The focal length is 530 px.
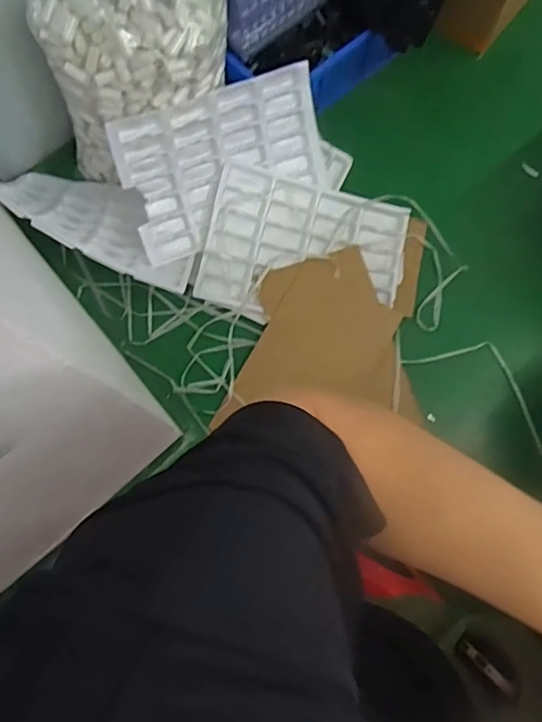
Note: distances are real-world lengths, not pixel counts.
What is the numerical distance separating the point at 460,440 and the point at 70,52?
44.39 inches

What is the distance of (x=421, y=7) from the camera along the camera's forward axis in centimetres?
115.8

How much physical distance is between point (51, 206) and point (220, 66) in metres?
0.491

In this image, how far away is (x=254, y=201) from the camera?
1242 millimetres

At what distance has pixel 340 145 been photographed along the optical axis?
4.479ft

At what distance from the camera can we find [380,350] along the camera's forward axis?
1240 mm

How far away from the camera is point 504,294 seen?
4.288ft

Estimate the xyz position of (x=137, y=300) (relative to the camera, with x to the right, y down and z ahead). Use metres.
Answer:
(-0.320, -0.145, 1.274)

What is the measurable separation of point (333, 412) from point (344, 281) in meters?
0.964

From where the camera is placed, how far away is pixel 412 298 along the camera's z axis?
127.8 centimetres

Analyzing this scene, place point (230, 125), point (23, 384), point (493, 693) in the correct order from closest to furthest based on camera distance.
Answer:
point (23, 384) → point (493, 693) → point (230, 125)

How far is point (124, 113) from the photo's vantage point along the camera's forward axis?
3.550 feet

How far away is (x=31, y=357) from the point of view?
0.413 m

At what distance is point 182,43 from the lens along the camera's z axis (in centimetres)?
100.8

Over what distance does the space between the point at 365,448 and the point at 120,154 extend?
96.6 cm

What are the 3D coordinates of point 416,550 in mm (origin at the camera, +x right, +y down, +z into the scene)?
(85, 110, 313)

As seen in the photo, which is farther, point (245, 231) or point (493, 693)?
point (245, 231)

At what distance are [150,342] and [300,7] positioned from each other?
2.877ft

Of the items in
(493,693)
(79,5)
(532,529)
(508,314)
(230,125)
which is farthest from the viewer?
(508,314)

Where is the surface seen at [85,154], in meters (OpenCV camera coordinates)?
(-0.456, -0.509, 1.306)

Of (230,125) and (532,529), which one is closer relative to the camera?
(532,529)

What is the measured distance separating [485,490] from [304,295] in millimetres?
977
